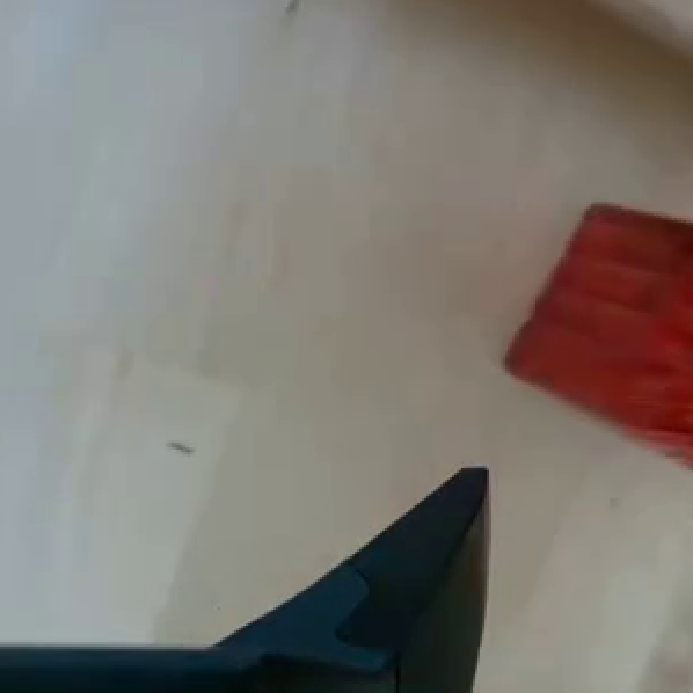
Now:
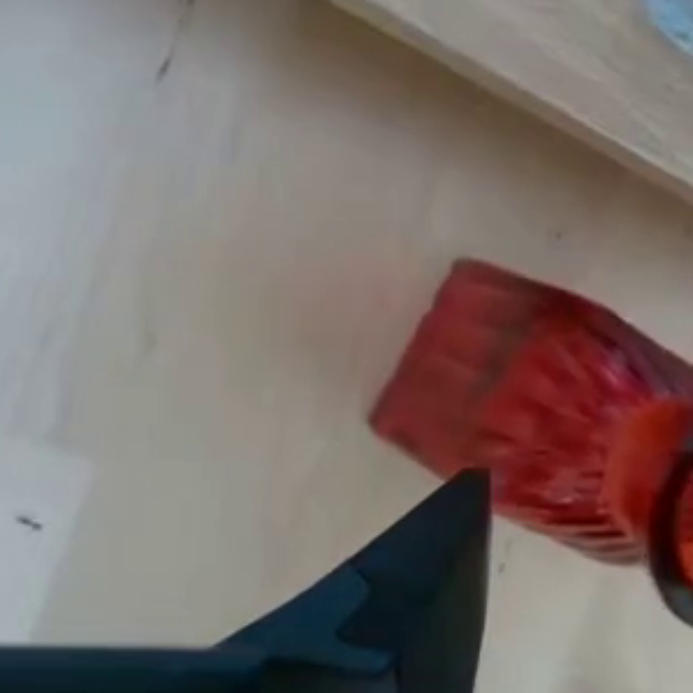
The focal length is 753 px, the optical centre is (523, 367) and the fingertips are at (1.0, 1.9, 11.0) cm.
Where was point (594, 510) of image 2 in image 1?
out of view
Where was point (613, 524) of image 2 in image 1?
out of view
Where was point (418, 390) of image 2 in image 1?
[559, 330]
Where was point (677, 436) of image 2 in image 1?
out of view
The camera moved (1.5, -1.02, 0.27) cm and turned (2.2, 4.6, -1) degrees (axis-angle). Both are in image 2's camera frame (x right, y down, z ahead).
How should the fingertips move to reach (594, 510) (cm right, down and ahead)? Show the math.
Match in image 1: out of view, so can't triangulate
Estimated depth ~ 12.1 cm
Right of the camera = (x - centre x) * depth / focal length = (594 - 523) * 12.1 / 753 = 1.1 cm
Down from the camera = (y - centre y) * depth / focal length = (510 - 367) * 12.1 / 753 = 2.3 cm
Offset = (right, down, depth) - fingertips = (1.1, 2.3, 12.1) - (1.0, 1.9, 11.0) = (0.1, 0.4, 1.1) cm
Would closing now pinch that exact spot? maybe
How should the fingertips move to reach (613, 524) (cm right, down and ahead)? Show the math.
Match in image 1: out of view, so can't triangulate
Estimated depth ~ 11.8 cm
Right of the camera = (x - centre x) * depth / focal length = (613 - 523) * 11.8 / 753 = 1.4 cm
Down from the camera = (y - centre y) * depth / focal length = (524 - 367) * 11.8 / 753 = 2.5 cm
Offset = (right, down, depth) - fingertips = (1.4, 2.5, 11.8) - (1.0, 1.9, 11.0) = (0.4, 0.6, 0.8) cm
Would closing now pinch that exact spot? maybe
